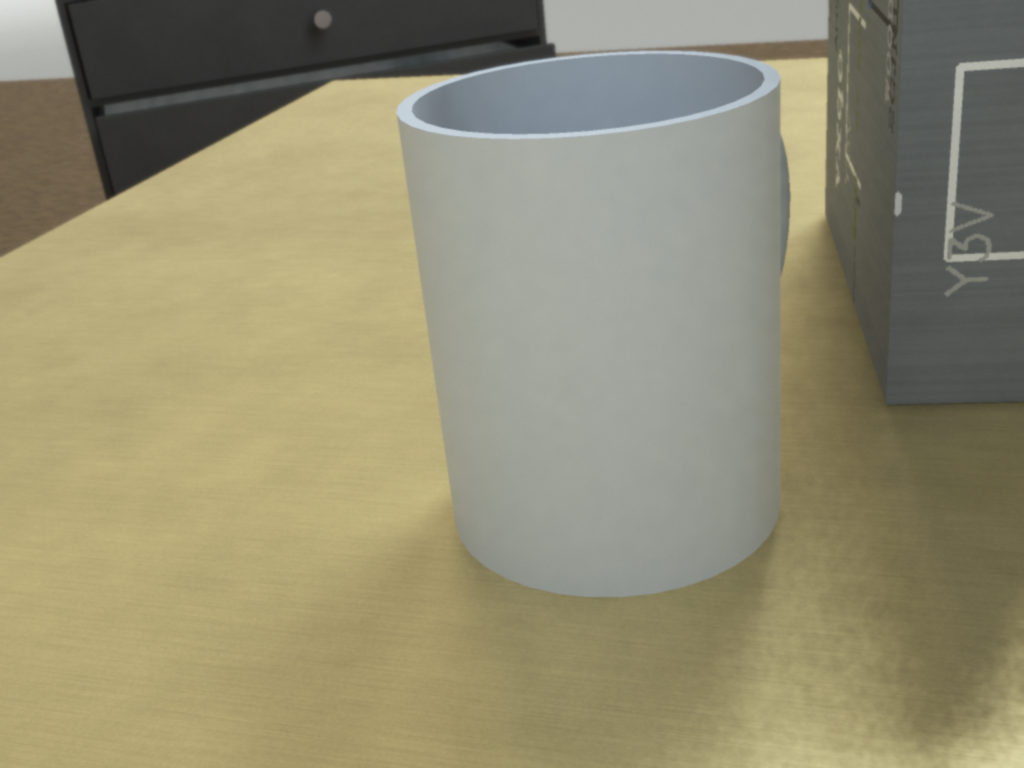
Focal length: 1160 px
depth reading for pixel column 937, row 581 = 235 millimetres.
depth reading for the mug at pixel column 605, row 311 = 213 millimetres.
larger camera distance pixel column 678, row 130 or pixel column 1008, row 105 = Pixel column 1008, row 105.
depth to pixel column 913, row 0 = 258 millimetres.
